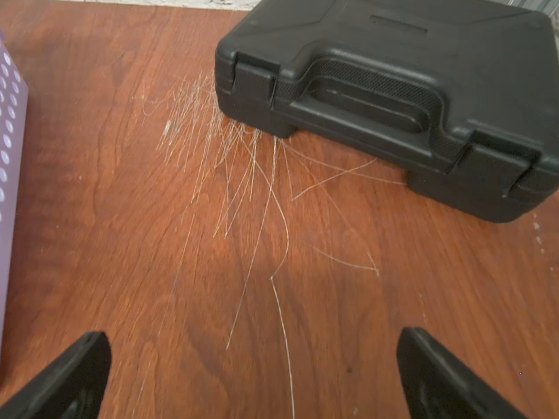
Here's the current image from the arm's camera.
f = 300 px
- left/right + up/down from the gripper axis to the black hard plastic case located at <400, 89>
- right: 3.6 inches and up: 1.9 inches
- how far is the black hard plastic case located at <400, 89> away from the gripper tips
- 6.8 inches
